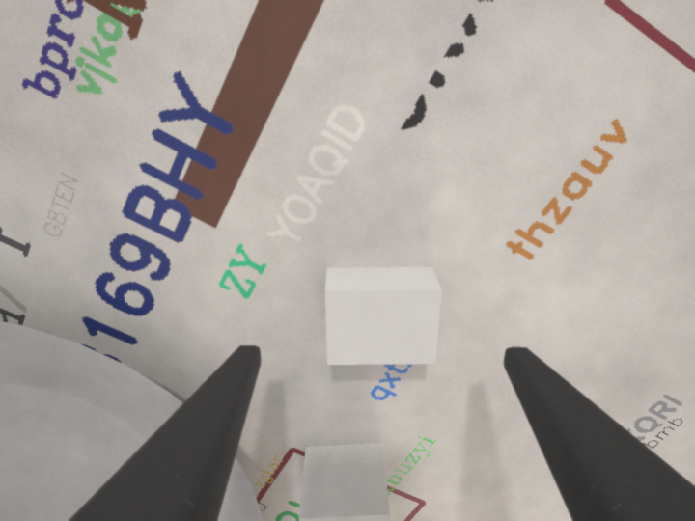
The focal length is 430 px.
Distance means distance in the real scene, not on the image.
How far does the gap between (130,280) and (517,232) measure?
0.509ft

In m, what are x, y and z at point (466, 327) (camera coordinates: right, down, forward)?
(0.051, 0.029, 0.184)

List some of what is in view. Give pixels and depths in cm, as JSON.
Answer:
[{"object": "block", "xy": [381, 315], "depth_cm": 15.8}, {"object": "plate", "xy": [77, 426], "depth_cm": 19.9}]

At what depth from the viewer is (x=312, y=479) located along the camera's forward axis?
0.192 metres

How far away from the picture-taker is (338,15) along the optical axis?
0.137 metres

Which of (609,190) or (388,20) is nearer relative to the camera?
(388,20)

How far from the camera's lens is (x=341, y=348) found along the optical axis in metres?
0.164

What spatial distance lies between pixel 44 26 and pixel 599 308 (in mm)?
228

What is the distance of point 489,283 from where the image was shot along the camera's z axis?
17.6 centimetres

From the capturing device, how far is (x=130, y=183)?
6.23 inches

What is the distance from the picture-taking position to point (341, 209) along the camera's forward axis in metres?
0.163

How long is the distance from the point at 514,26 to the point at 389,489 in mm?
214

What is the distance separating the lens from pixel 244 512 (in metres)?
0.198

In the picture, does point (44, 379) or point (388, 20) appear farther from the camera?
point (44, 379)

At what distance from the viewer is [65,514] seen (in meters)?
0.223

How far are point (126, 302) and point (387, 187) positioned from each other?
4.59 inches

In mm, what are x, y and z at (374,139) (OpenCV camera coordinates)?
(9, -43, 153)

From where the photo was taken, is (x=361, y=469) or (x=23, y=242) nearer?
(x=23, y=242)
